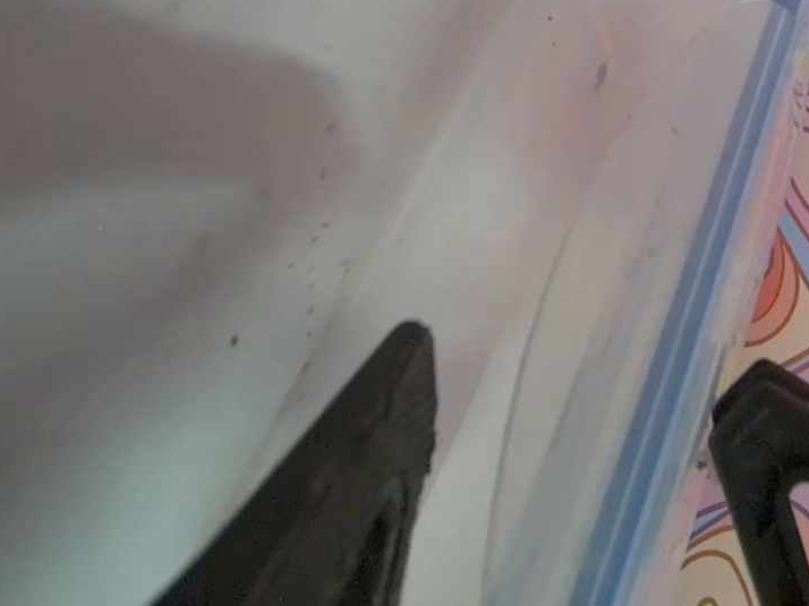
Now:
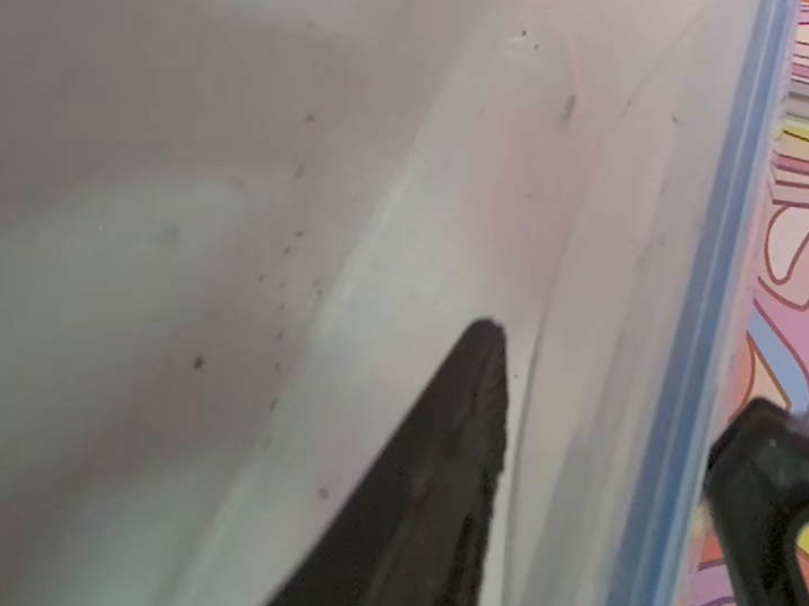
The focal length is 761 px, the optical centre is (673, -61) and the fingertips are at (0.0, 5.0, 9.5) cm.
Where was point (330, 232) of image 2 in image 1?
[355, 220]
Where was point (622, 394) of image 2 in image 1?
[606, 385]
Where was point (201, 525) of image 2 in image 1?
[245, 467]
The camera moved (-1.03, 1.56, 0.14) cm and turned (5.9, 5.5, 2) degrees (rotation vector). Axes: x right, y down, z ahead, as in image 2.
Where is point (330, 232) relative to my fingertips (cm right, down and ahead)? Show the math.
Same point in image 1: (355, 220)
Lens distortion: small
Corrected for the turn = (355, 220) rotated by (-5.9, -5.5, -2) degrees = (260, 343)
Disparity in y = 343 - 232 = 111 px
Pixels from centre = 343 - (-61) = 404 px
Depth = (focal length * move down - pixels from centre * move ahead) / disparity = (761 * 1.56 - 404 * 0.14) / 111 = (1187.16 - 56.56) / 111 = 1130.6 / 111 = 10.2 cm
Right of the camera ≈ -4.6 cm
Down from the camera ≈ 3.7 cm
Offset = (right, down, depth) - fingertips = (-4.6, 3.7, 10.2) - (0.0, 5.0, 9.5) = (-4.6, -1.3, 0.7) cm
Between the fingers? maybe
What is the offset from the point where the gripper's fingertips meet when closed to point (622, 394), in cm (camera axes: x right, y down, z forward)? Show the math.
Same point in image 1: (606, 385)
Lens distortion: small
Corrected for the turn = (606, 385) rotated by (-5.9, -5.5, -2) degrees = (543, 508)
Disparity in y = 508 - 394 = 114 px
Pixels from centre = 508 - (-61) = 569 px
Depth = (focal length * move down - pixels from centre * move ahead) / disparity = (761 * 1.56 - 569 * 0.14) / 114 = (1187.16 - 79.66) / 114 = 1107.5 / 114 = 9.7 cm
Right of the camera ≈ -0.7 cm
Down from the camera ≈ 5.5 cm
Offset = (right, down, depth) - fingertips = (-0.7, 5.5, 9.7) - (0.0, 5.0, 9.5) = (-0.7, 0.5, 0.2) cm
Between the fingers? yes
